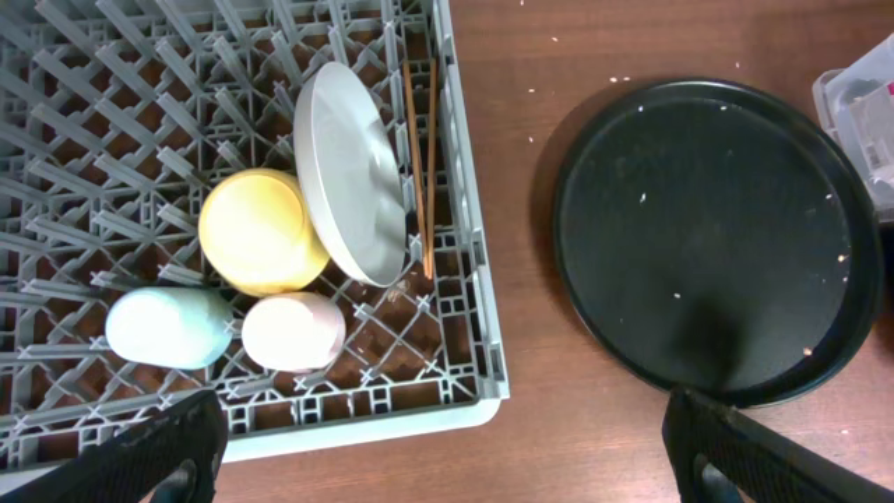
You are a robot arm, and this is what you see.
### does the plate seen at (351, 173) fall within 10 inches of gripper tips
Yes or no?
no

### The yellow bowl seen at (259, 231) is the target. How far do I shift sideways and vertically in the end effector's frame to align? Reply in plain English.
The gripper should go 6.2 inches to the left and 3.1 inches down.

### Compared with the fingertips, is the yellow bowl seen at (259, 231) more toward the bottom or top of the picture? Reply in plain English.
The yellow bowl seen at (259, 231) is closer to the top edge than the fingertips.

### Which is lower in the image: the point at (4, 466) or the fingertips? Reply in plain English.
The point at (4, 466) is lower in the image.

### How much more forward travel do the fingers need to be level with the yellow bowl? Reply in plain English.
Something like 10.9 inches.

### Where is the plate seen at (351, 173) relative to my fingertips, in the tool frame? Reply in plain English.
In the gripper's frame, the offset from the fingertips to the plate seen at (351, 173) is 3.3 inches to the left, 1.6 inches down and 12.3 inches forward.

